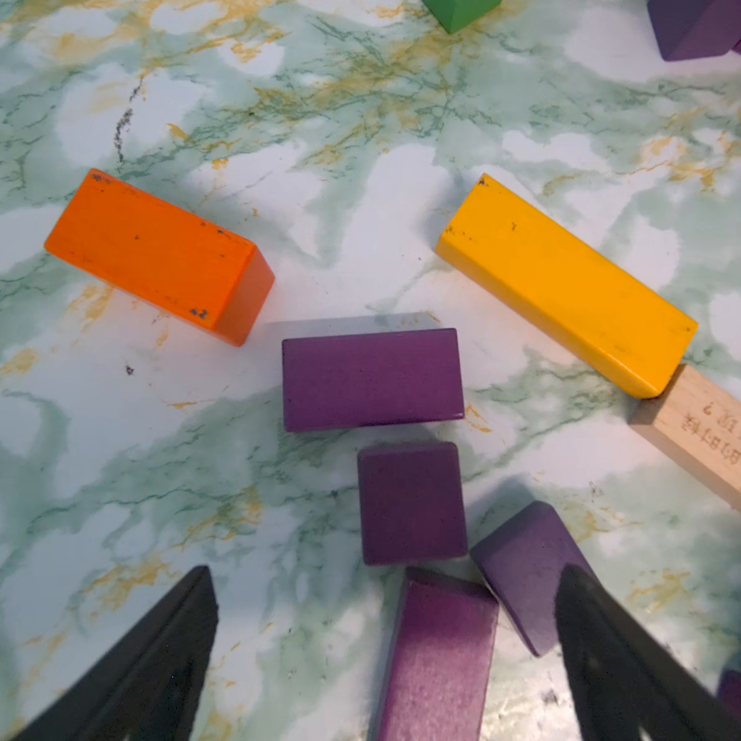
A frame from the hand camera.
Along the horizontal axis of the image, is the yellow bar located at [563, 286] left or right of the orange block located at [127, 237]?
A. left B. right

B.

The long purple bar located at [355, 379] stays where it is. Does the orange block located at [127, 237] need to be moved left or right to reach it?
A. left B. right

B.

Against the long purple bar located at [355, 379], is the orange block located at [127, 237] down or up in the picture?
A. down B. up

B.

